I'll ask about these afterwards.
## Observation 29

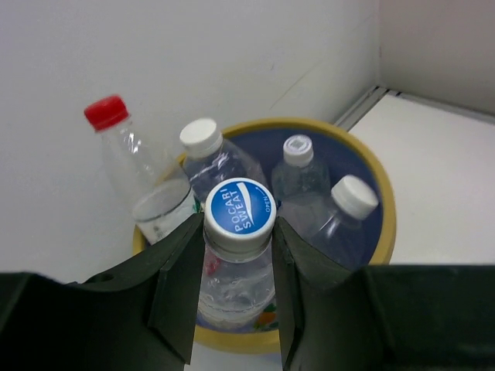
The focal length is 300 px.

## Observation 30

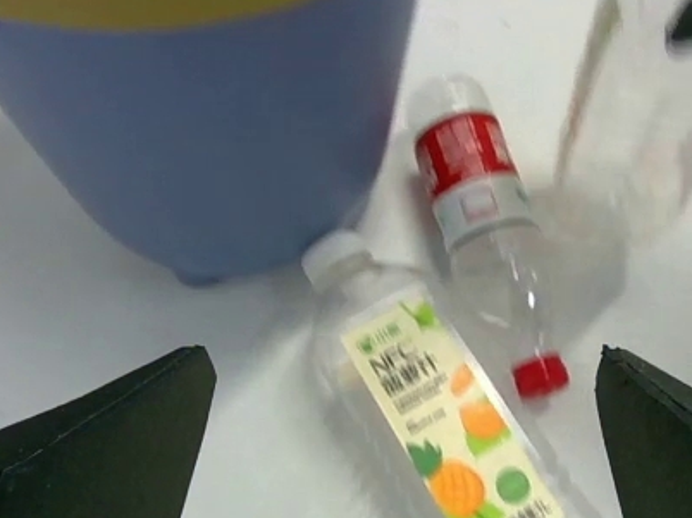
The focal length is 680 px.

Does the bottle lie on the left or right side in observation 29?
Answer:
left
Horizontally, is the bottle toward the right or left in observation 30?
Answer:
right
